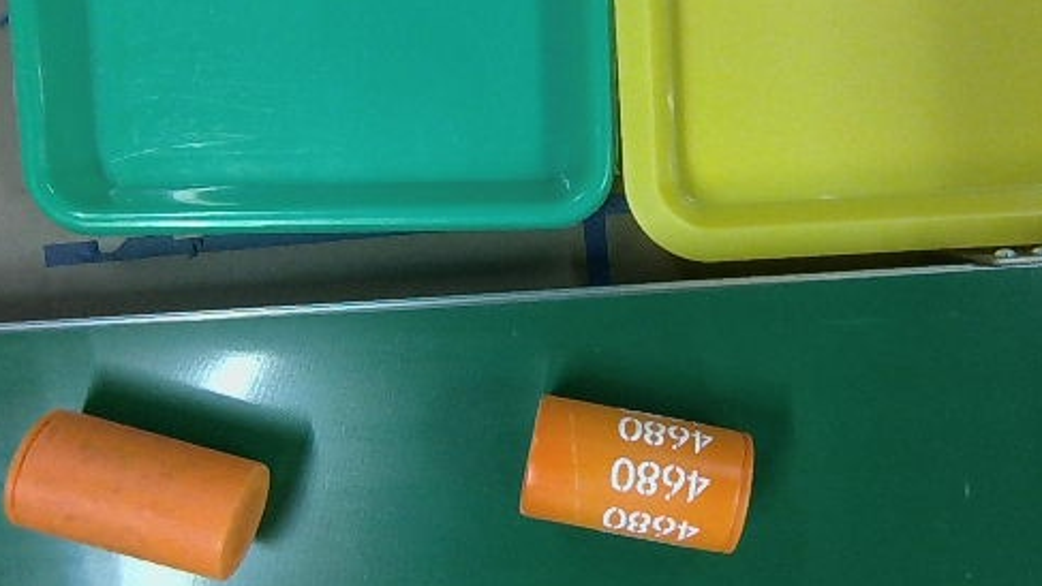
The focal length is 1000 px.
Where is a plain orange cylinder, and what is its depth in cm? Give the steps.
Location: (93, 480)
Endpoints: (16, 460), (258, 526)
Span in pixels = √((258 − 16)² + (526 − 460)²) = 251 px
True span ≈ 9.2 cm
Depth = focal length × true span ÷ span in pixels = 1000 × 9.2 ÷ 251 = 36.7 cm
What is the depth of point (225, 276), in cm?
45.3
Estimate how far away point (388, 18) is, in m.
0.44
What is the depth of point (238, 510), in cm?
37.6
